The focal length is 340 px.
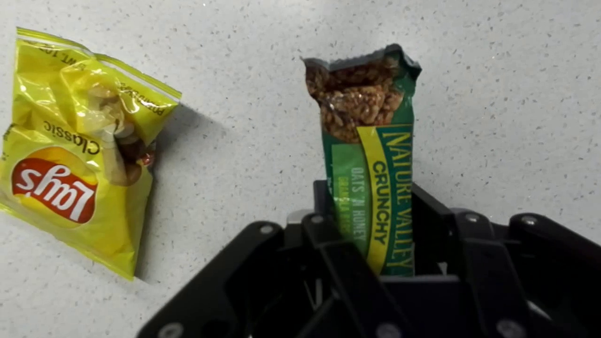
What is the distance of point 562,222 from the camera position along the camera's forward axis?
24.9 cm

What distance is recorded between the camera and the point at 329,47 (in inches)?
9.81

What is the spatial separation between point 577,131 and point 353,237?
0.202m

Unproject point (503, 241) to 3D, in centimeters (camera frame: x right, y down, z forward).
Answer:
(6.8, 2.4, 11.6)

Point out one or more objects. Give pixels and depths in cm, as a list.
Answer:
- green packet (371, 164): 14.4 cm

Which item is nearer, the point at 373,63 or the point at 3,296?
the point at 373,63

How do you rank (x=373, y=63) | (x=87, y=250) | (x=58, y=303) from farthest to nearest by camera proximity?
(x=58, y=303) > (x=87, y=250) > (x=373, y=63)

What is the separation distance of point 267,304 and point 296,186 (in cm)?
14.8

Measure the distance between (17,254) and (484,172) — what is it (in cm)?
37.9

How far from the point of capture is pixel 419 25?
243 millimetres

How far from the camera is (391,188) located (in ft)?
0.475

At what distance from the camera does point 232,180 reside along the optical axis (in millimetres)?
266

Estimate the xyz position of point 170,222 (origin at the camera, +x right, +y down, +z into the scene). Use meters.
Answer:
(-0.105, 0.042, 0.274)

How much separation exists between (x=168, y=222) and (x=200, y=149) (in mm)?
65

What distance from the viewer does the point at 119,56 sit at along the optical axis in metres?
0.263

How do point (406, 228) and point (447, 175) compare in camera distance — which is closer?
point (406, 228)

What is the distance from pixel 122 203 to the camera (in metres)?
0.236

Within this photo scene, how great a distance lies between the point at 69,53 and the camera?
9.29 inches
